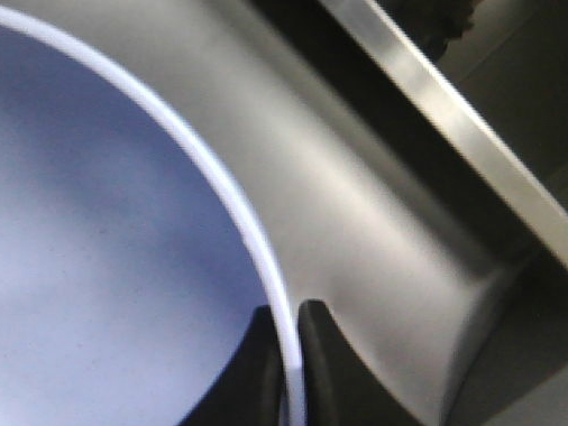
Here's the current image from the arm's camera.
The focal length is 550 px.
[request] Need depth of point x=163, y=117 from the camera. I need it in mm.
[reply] 110mm
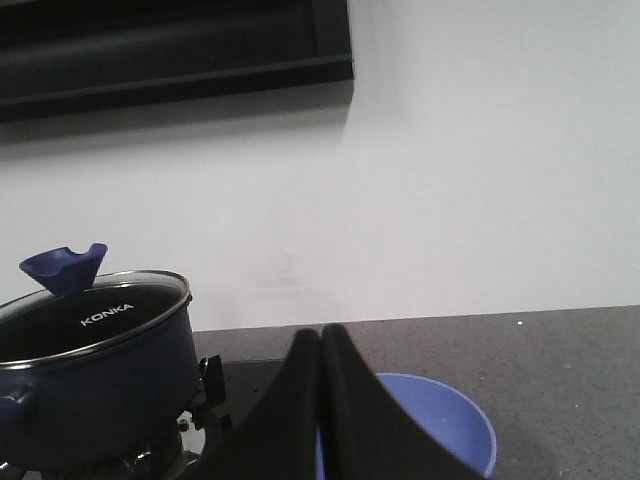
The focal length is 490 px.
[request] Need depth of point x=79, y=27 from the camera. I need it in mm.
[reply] 552mm
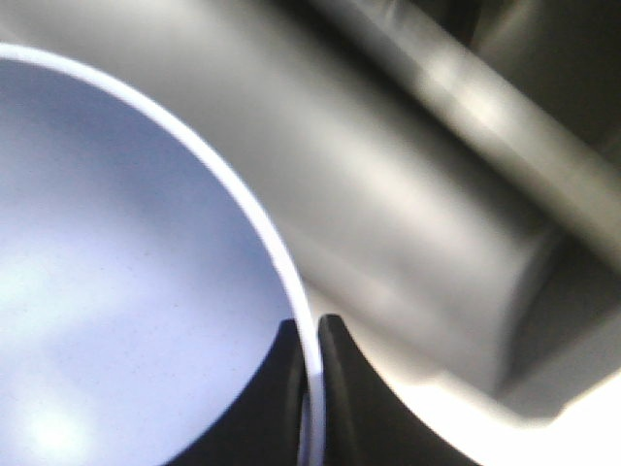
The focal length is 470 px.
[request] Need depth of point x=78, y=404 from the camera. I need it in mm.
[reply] 148mm
